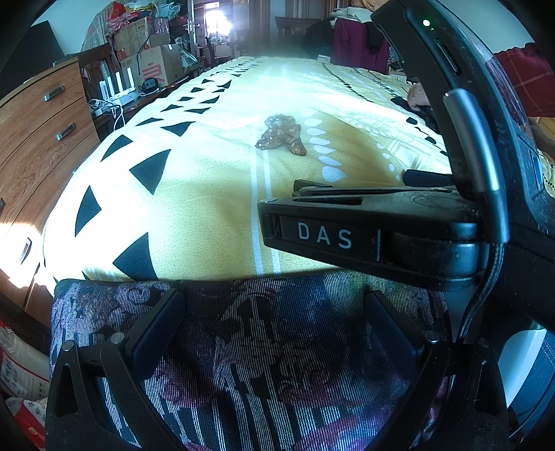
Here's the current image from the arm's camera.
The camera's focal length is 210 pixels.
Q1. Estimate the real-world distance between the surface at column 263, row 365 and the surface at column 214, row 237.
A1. 83 mm

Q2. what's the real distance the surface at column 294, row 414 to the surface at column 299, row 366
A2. 29 mm

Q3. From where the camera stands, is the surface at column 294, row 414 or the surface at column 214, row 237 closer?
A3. The surface at column 294, row 414

